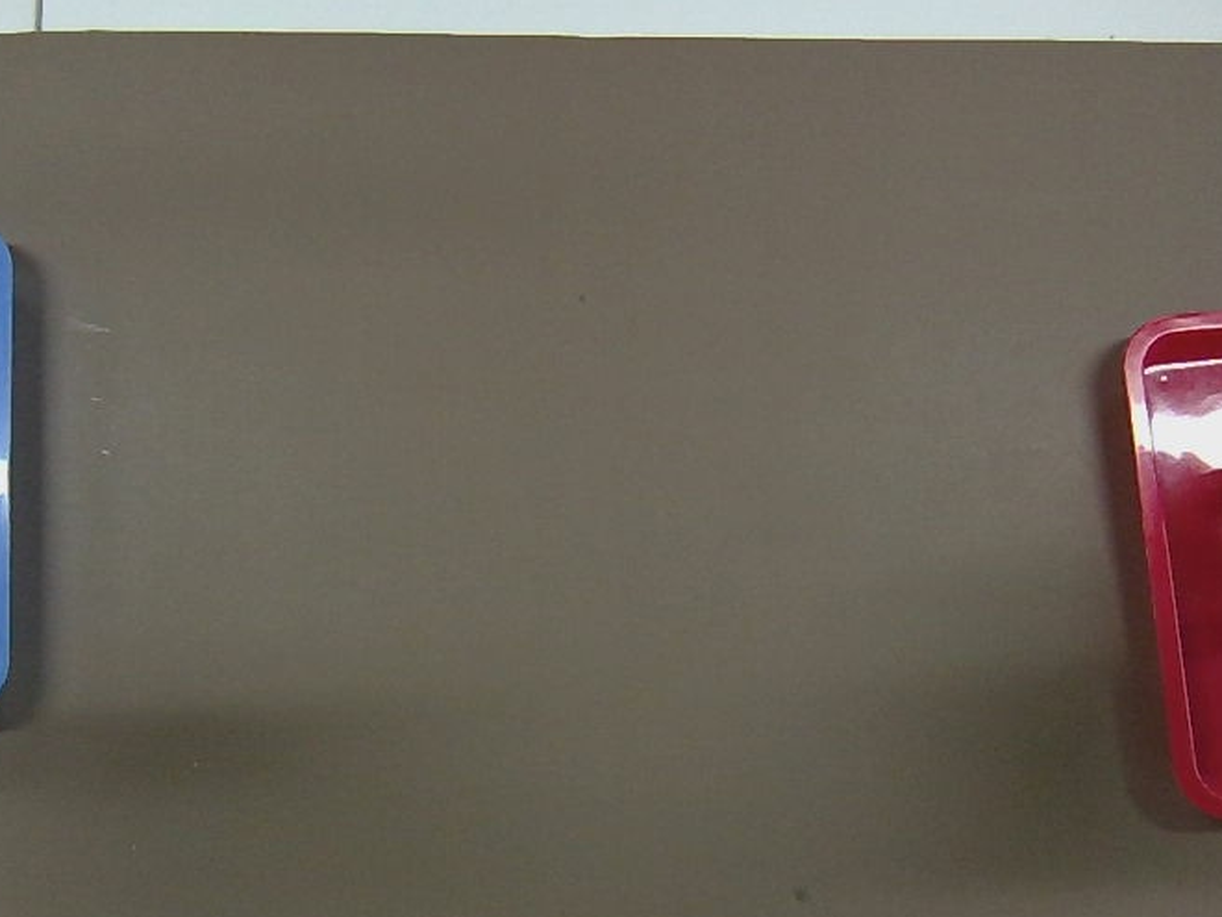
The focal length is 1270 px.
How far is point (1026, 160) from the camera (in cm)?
88.4
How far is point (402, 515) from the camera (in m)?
0.860
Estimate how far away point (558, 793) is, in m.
0.842
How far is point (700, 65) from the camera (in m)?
0.892
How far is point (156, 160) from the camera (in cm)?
88.6
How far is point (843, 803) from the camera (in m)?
0.841
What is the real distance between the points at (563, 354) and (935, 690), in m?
0.339
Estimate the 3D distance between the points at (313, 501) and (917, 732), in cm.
43.5
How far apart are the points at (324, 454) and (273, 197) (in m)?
0.187
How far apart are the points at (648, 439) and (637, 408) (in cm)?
2.3
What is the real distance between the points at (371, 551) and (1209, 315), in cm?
58.9
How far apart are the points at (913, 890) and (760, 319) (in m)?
0.398
